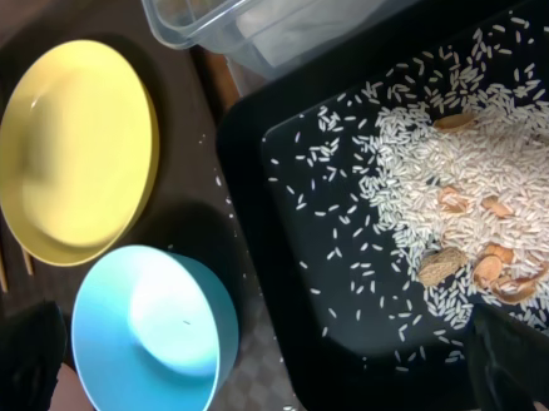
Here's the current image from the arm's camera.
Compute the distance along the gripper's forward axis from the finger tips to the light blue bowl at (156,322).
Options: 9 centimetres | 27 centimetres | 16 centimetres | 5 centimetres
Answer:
16 centimetres
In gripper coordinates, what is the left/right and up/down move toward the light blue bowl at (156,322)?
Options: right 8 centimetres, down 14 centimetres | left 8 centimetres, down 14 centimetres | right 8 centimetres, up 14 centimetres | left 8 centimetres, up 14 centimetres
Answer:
left 8 centimetres, down 14 centimetres
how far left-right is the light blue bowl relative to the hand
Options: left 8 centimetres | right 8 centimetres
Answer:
left 8 centimetres
